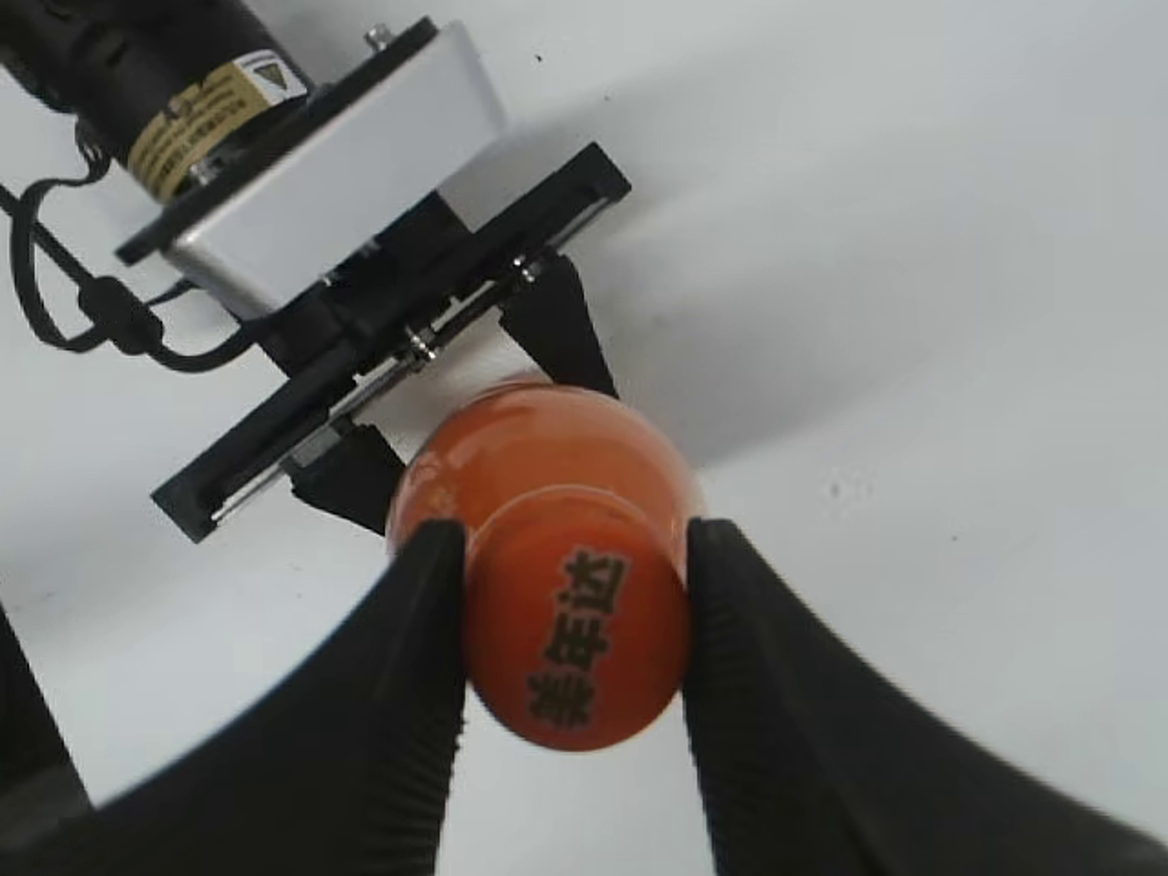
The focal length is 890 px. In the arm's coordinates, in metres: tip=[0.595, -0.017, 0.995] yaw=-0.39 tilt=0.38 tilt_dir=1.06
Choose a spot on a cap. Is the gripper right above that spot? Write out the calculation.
Cap: pixel (575, 630)
Going straight down, the gripper lands at: (580, 592)
Offset right in the picture ≈ -0.001 m
Offset up in the picture ≈ -0.002 m
Picture right, in the arm's axes = (cos(yaw), sin(yaw)) = (cos(-0.39), sin(-0.39)) = (0.925, -0.380)
Picture up, in the arm's axes = (-sin(yaw), cos(yaw)) = (0.380, 0.925)
Move = offset right * picture right + offset up * picture up = -0.001 * (0.925, -0.380) + (-0.002) * (0.380, 0.925) = (-0.002, -0.001) m
Target = tip + move = (0.595, -0.017) + (-0.002, -0.001) = (0.593, -0.018) m
Distance to move = sqrt((-0.002)^2 + (-0.001)^2) = 0.002 m
Lined up (within 0.02 m)? 0.002 < 0.02, so yes
